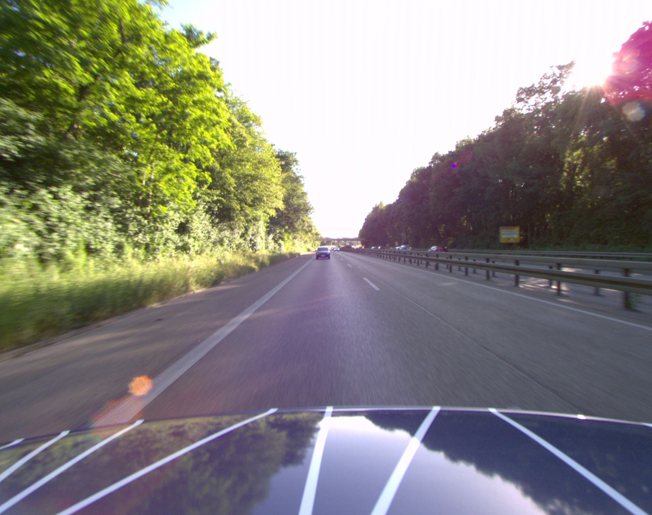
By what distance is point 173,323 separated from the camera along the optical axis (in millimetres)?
7434

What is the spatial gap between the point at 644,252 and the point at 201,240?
31.3 metres

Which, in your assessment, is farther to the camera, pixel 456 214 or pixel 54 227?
pixel 456 214

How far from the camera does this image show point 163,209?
16020 millimetres

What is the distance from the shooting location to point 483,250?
50585 mm

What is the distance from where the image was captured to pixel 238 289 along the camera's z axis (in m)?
13.1

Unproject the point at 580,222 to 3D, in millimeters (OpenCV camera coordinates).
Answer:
(25041, -3425, 30632)

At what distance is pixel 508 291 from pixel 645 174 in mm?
25796

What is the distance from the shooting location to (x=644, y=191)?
22474mm

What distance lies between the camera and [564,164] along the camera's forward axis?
30445 mm

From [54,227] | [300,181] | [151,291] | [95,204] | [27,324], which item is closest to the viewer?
[27,324]

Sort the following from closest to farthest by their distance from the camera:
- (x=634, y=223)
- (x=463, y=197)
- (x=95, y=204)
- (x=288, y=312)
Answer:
(x=288, y=312) → (x=95, y=204) → (x=634, y=223) → (x=463, y=197)

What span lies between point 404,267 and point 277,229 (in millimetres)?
29989

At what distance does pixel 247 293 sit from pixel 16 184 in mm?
7378

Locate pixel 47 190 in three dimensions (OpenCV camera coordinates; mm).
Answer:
(-8496, -2043, 9697)

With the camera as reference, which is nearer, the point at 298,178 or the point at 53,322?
the point at 53,322

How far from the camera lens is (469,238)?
173ft

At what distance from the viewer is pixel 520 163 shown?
33.4 meters

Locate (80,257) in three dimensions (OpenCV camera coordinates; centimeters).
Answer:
(-833, 0, 1086)

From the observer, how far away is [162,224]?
1564 centimetres

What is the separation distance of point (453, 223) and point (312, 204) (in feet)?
86.3

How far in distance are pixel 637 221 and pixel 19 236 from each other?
3638 cm

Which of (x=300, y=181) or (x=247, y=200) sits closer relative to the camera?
(x=247, y=200)
